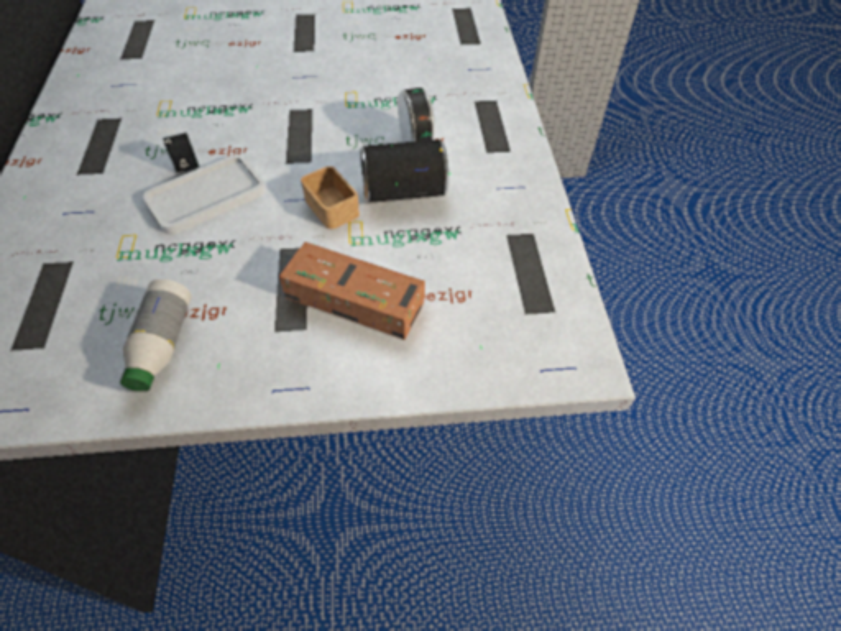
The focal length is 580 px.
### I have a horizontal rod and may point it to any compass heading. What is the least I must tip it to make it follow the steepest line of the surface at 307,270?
0 deg

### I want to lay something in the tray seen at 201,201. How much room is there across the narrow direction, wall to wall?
0.072 m

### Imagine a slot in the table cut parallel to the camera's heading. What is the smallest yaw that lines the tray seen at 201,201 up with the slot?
54 deg

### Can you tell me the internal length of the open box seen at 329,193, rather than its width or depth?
0.067 m

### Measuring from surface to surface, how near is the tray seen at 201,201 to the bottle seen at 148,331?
0.112 m

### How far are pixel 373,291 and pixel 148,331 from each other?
0.239 m

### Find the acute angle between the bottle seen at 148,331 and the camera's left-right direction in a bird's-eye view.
87 deg

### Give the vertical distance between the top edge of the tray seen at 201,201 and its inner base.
0.008 m

